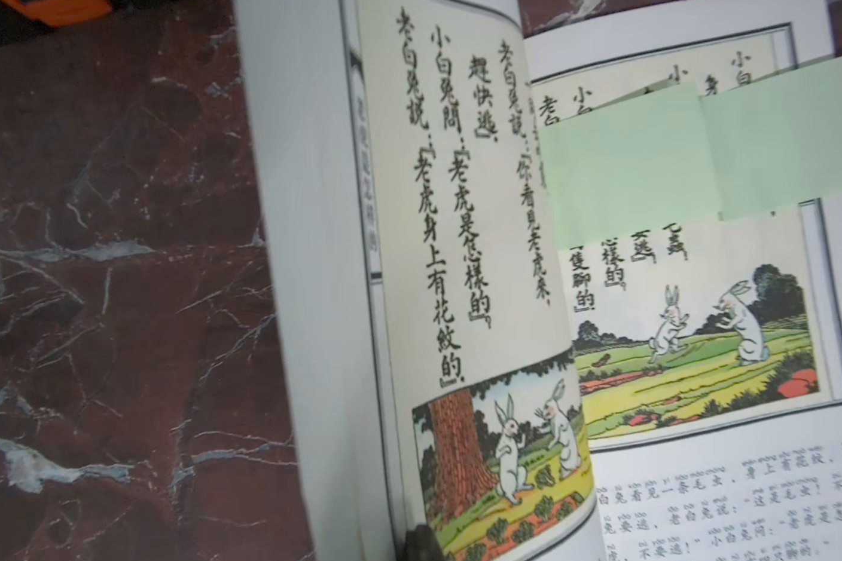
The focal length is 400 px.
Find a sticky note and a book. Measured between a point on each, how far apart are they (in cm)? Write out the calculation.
Sticky note: pixel (628, 170), depth: about 18.3 cm
Book: pixel (621, 407), depth: about 18.4 cm
Gap across the image: about 10.1 cm
Depth gap = 18.4 - 18.3 = 0.1 cm
Total distance = sqrt(gap across the image^2 + depth gap^2) = sqrt(10.1^2 + 0.1^2) = 10.1 cm
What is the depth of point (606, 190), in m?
0.18
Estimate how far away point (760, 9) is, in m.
0.18
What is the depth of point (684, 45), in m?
0.18
